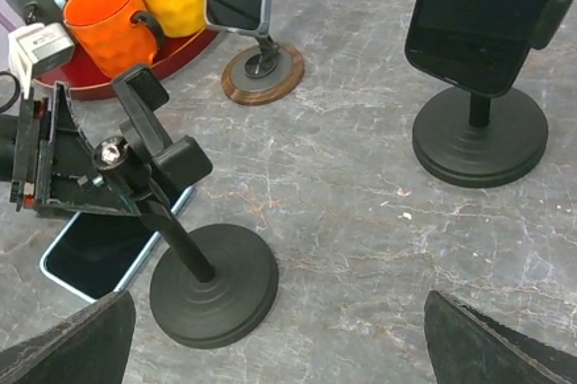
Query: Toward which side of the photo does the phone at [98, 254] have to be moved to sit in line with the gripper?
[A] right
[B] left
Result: A
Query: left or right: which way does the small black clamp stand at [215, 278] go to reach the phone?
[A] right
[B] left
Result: B
